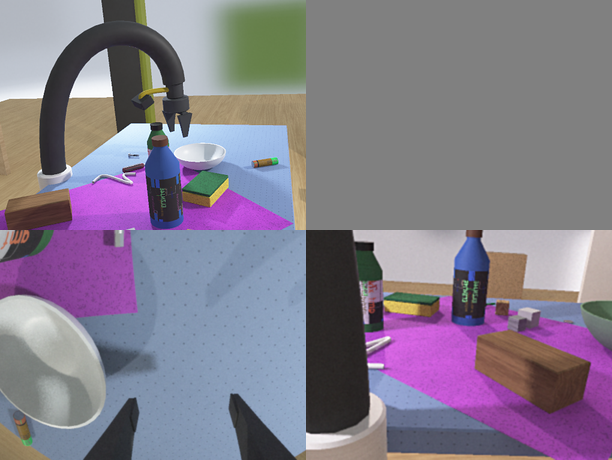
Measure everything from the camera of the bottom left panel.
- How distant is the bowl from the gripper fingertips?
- Roughly 149 millimeters.
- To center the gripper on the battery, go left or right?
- Left.
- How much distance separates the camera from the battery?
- Roughly 216 millimeters.
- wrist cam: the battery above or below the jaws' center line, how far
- Down 99 millimeters.
